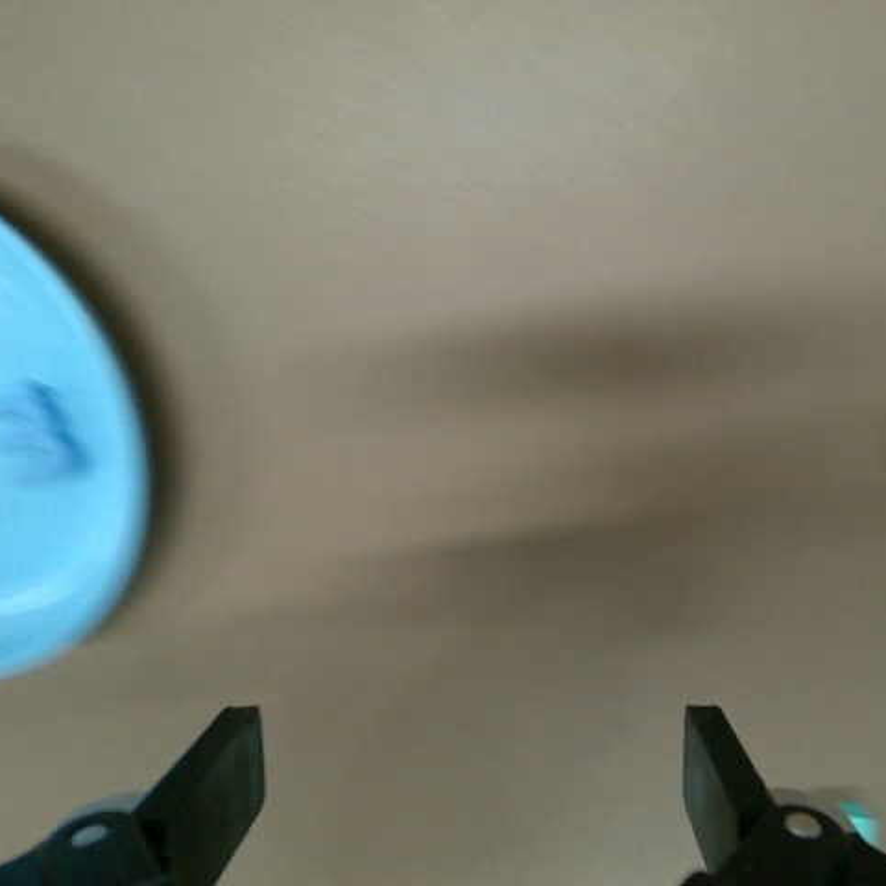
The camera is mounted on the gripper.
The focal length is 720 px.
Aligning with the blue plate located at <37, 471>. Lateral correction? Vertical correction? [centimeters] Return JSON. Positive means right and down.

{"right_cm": -17.1, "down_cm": -4.5}

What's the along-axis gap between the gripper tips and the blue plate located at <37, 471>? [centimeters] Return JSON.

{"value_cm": 10.6}

